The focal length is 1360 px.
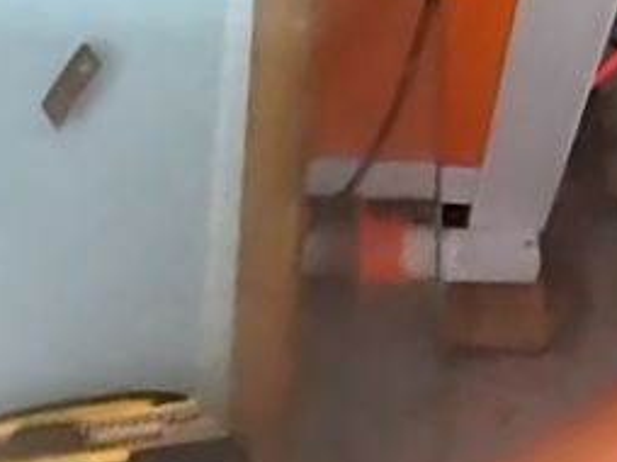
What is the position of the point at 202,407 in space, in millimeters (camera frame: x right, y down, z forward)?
(-47, 79, 611)

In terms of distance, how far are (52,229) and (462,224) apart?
2.588 feet

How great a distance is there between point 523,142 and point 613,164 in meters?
0.34

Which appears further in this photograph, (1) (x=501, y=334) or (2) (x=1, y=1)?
(1) (x=501, y=334)

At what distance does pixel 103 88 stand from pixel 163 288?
0.11 m

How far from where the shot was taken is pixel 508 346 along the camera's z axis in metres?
1.46

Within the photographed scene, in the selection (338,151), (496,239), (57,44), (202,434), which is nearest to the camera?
(202,434)

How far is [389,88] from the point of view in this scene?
1.22 meters

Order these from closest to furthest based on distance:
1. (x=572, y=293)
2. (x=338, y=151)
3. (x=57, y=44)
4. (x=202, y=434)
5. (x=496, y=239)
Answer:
(x=202, y=434), (x=57, y=44), (x=338, y=151), (x=496, y=239), (x=572, y=293)

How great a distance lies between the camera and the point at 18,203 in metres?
0.67

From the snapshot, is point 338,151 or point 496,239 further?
point 496,239

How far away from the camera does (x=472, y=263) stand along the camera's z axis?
142.4 cm

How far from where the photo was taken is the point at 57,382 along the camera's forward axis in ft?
2.07

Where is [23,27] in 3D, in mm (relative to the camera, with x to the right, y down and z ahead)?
(-144, -102, 685)

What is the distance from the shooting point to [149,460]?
0.60 meters

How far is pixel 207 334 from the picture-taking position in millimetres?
635

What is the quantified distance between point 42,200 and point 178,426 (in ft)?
0.46

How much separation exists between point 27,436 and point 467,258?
2.875 feet

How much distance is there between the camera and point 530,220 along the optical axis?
4.628 ft

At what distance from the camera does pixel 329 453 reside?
1378 mm

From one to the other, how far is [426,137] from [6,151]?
25.75 inches

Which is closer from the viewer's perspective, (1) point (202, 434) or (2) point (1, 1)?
(1) point (202, 434)

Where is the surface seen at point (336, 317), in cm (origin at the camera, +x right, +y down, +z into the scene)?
(2.9, 9.1, 143.5)
